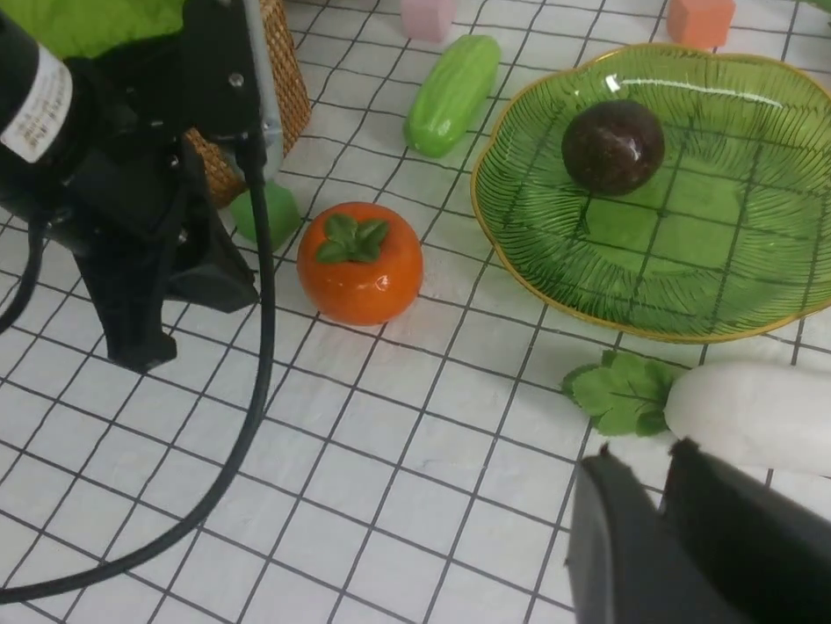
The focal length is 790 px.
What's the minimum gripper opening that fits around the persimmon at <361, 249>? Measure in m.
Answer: 0.080 m.
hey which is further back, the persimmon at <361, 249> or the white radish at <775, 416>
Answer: The persimmon.
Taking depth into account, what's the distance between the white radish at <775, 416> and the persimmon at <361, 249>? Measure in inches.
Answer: 9.6 in.
